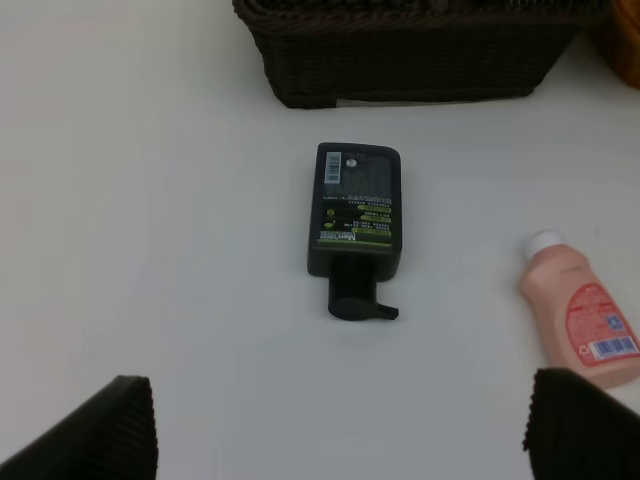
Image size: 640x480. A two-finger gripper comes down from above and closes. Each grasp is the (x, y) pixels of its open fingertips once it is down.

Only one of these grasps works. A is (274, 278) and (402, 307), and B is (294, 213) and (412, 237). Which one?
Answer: B

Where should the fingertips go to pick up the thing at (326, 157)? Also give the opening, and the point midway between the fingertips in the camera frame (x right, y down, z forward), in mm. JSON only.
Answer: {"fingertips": [[295, 230], [410, 240]], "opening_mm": 84, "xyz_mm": [20, -7, 441]}

